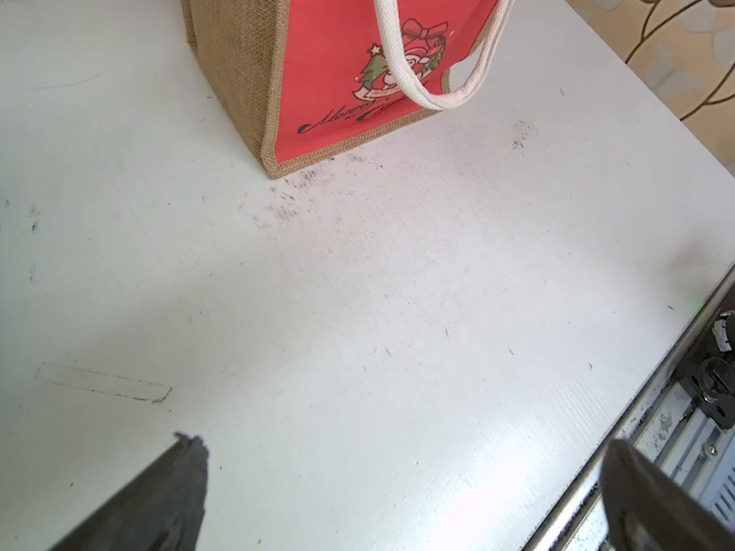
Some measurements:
**Please find the distance between the bag at [329, 24] and the gripper's fingertips. (Unit: inches)**
11 inches

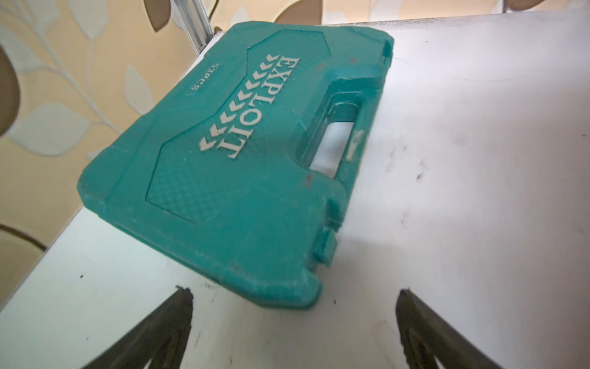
**Please find the distance between the green EXPLOIT tool case at [203, 182] and the gripper's fingertips. (Unit: inches)**
3 inches

